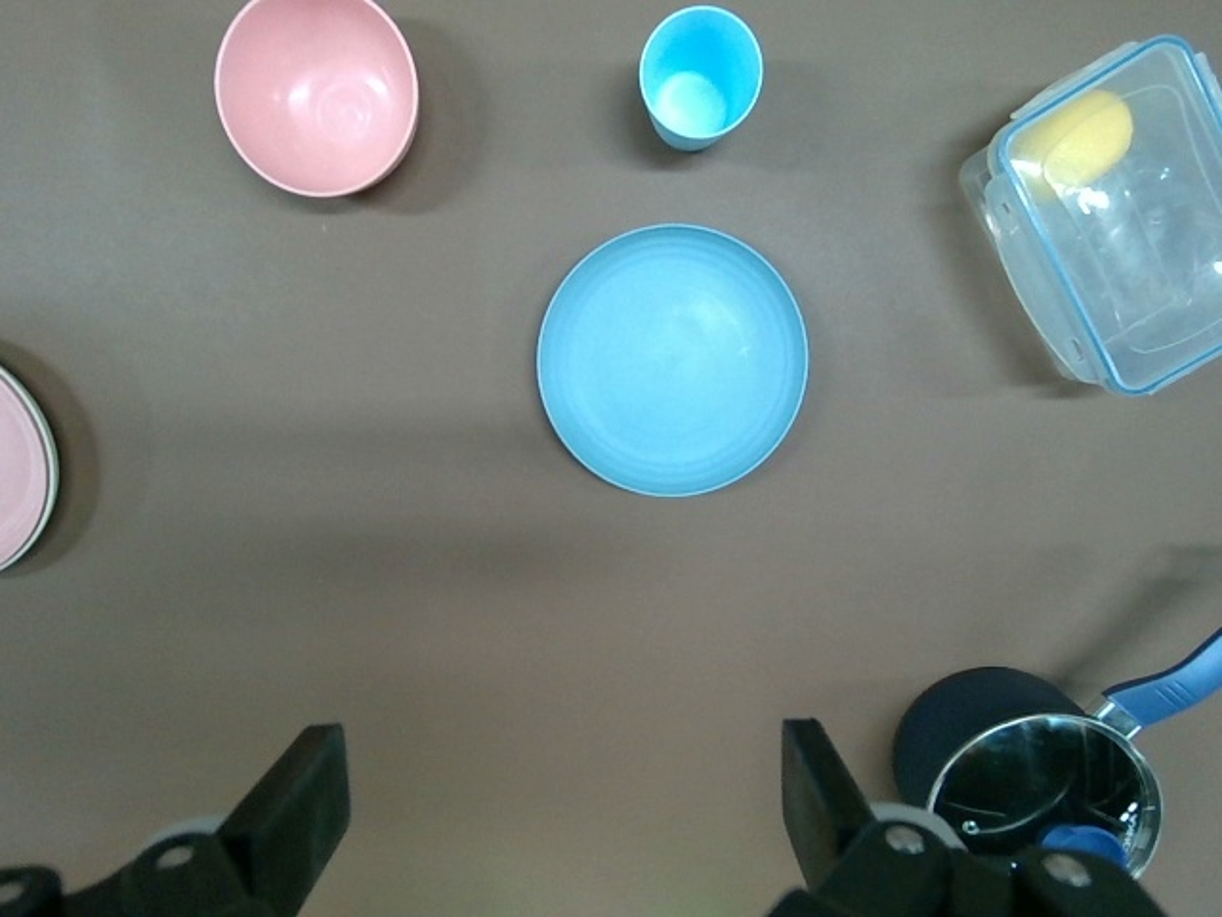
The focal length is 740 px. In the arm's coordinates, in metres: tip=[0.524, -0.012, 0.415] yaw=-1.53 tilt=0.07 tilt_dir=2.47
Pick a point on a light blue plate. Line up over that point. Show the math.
Light blue plate: pixel (673, 360)
Where the gripper would land: (618, 450)
Gap right in the image ≈ 0.042 m
Gap up in the image ≈ 0.068 m
Image right, in the arm's axes = (cos(yaw), sin(yaw)) = (cos(-1.53), sin(-1.53)) = (0.041, -0.999)
Image up, in the arm's axes = (-sin(yaw), cos(yaw)) = (0.999, 0.041)
Move = gap right · image right + gap up · image up = 0.042 · (0.041, -0.999) + 0.068 · (0.999, 0.041) = (0.070, -0.039) m
Target = tip + move = (0.524, -0.012) + (0.070, -0.039) = (0.594, -0.051) m
Length of the move = √(0.070² + (-0.039)²) = 0.080 m
Lined up before moving (within 0.02 m)? 0.080 ≥ 0.02, so no
